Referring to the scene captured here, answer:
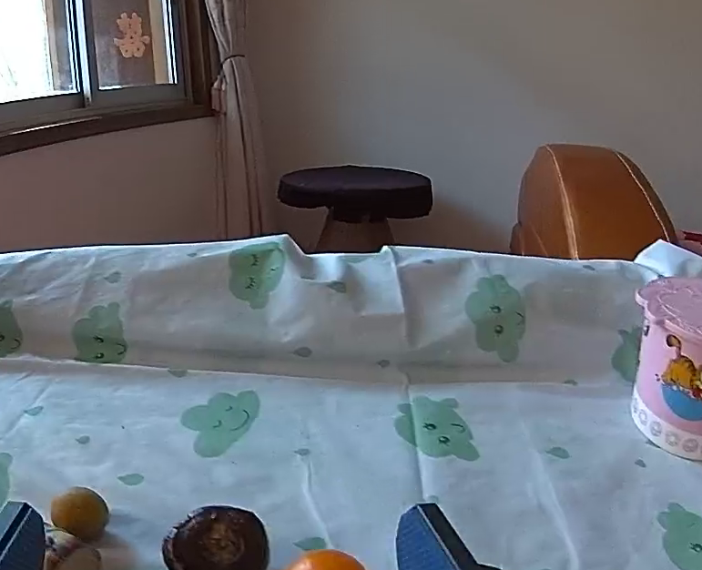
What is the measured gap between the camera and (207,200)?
91.50 inches

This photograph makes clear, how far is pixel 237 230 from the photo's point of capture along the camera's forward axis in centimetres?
240.4

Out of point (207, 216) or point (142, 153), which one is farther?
point (207, 216)

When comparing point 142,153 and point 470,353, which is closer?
point 470,353

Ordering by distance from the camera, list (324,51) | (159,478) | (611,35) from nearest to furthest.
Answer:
(159,478), (611,35), (324,51)

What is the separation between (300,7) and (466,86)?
2.661ft

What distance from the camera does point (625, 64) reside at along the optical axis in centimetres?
207.8

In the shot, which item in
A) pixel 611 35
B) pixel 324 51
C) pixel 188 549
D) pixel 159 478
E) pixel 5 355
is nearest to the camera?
pixel 188 549

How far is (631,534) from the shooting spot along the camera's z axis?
0.232 metres

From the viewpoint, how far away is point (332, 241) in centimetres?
216.1

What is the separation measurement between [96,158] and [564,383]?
1692 millimetres

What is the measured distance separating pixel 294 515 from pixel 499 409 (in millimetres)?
155

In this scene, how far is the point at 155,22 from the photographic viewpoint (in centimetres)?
206.0

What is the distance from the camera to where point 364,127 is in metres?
2.458

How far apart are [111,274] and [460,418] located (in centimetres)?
27.3

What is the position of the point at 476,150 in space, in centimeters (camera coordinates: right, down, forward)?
(56.8, -59.0, 237.8)

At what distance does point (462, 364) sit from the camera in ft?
1.216

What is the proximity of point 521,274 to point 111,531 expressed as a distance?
32.3cm

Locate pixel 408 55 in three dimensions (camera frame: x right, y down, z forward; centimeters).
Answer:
(29.2, -100.4, 232.1)

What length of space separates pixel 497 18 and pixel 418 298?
221.0 cm

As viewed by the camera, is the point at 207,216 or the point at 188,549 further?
the point at 207,216

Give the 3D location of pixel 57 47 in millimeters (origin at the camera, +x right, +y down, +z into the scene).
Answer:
(-923, -839, 1575)

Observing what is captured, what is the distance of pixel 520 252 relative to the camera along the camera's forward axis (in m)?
1.986
